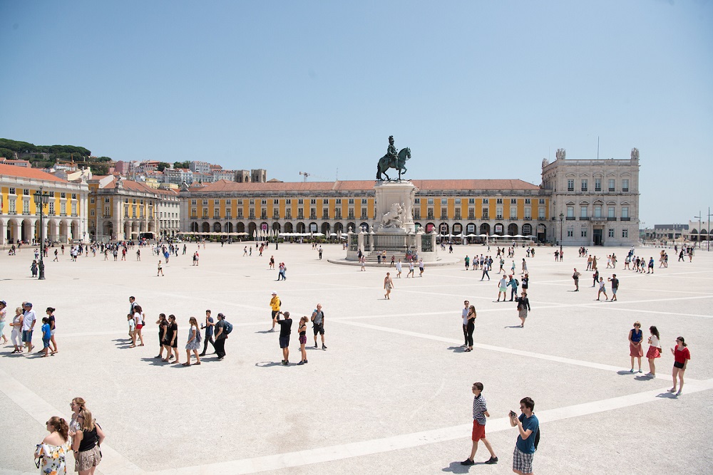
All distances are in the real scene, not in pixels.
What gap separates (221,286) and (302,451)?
17089 mm

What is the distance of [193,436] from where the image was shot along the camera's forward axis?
6.86 metres

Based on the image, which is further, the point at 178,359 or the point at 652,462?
the point at 178,359

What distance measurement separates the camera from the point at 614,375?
9.62 metres

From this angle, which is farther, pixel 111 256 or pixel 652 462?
pixel 111 256

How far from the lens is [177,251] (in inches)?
1927

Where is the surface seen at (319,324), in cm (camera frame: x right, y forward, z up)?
(-80, 1142, -187)

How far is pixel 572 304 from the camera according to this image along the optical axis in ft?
60.8

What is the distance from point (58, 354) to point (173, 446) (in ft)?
18.5

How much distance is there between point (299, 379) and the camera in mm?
9312

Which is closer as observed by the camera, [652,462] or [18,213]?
[652,462]

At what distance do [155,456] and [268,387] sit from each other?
271 cm

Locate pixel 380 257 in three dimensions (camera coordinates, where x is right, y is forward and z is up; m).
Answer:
(1.63, 36.25, -1.36)

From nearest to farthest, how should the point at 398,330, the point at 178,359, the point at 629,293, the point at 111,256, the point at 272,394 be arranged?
1. the point at 272,394
2. the point at 178,359
3. the point at 398,330
4. the point at 629,293
5. the point at 111,256

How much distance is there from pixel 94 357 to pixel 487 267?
70.0 ft

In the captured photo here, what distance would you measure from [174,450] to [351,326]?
7.86 meters

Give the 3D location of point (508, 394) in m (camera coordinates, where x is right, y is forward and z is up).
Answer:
(2.44, 8.52, -2.51)

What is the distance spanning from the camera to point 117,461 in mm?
6188

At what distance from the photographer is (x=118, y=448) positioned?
651 cm

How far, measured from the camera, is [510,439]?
6906 millimetres

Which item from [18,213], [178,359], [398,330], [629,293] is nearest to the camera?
[178,359]

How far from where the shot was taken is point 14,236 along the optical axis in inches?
2721

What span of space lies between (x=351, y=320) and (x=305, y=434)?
7936mm
